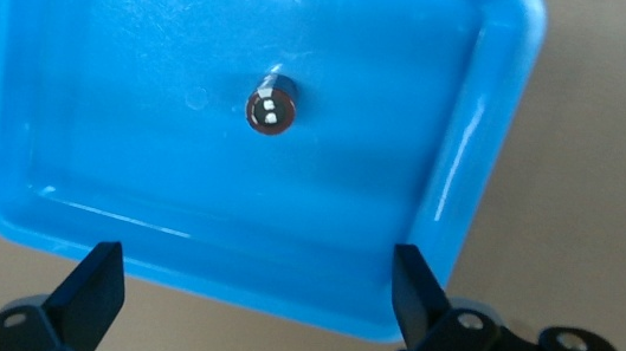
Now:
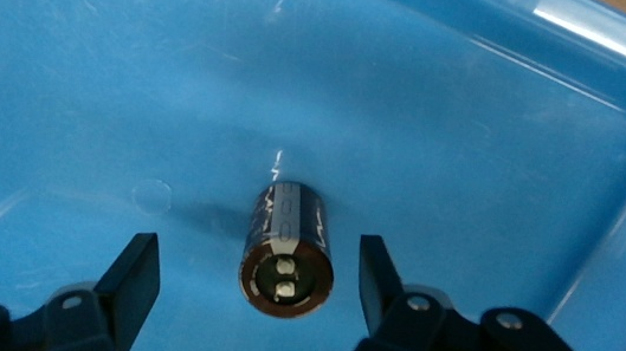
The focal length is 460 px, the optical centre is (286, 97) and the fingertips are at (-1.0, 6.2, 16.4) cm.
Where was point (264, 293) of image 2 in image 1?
[260, 122]
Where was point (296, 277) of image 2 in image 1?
[275, 110]
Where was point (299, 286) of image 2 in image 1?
[278, 115]
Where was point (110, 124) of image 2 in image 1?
[167, 58]
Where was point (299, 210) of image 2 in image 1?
[276, 79]
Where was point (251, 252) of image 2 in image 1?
[249, 100]
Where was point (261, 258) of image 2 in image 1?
[255, 101]
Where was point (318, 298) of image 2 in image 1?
[289, 120]
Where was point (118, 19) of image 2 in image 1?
out of view
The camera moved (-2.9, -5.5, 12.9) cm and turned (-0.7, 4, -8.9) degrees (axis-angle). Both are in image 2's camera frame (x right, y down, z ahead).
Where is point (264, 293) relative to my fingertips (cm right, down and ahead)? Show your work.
In image 1: (260, 122)
Lens distortion: small
Without the rotation = (260, 122) rotated by (0.7, -4, 8.9) degrees = (225, 110)
Disparity in y = 110 - 293 = -183 px
Pixels from centre = 110 - 97 = 13 px
Depth = (focal length × move down - pixels from centre × move ahead) / disparity = (460 × (-5.5) - 13 × 12.9) / (-183) = (-2530 - 167.7) / (-183) = -2697.7 / (-183) = 14.7 cm
Right of the camera = (x - centre x) × depth / focal length = (264 - 286) × 14.7 / 460 = -0.7 cm
Down from the camera = (y - centre y) × depth / focal length = (293 - 97) × 14.7 / 460 = 6.3 cm
From the fingertips = (right, down, depth) - fingertips = (-0.7, 6.3, 14.7) - (-1.0, 6.2, 16.4) = (0.3, 0.1, -1.7) cm
Between the fingers? yes
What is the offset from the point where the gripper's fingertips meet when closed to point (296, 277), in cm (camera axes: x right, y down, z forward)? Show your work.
In image 1: (275, 110)
Lens distortion: small
Without the rotation = (275, 110) rotated by (0.7, -4, 8.9) degrees = (241, 100)
Disparity in y = 100 - 277 = -177 px
Pixels from centre = 100 - 97 = 3 px
Depth = (focal length × move down - pixels from centre × move ahead) / disparity = (460 × (-5.5) - 3 × 12.9) / (-177) = (-2530 - 38.7) / (-177) = -2568.7 / (-177) = 14.5 cm
Right of the camera = (x - centre x) × depth / focal length = (296 - 286) × 14.5 / 460 = 0.3 cm
Down from the camera = (y - centre y) × depth / focal length = (277 - 97) × 14.5 / 460 = 5.7 cm
From the fingertips = (right, down, depth) - fingertips = (0.3, 5.7, 14.5) - (-1.0, 6.2, 16.4) = (1.3, -0.5, -1.9) cm
Between the fingers? yes
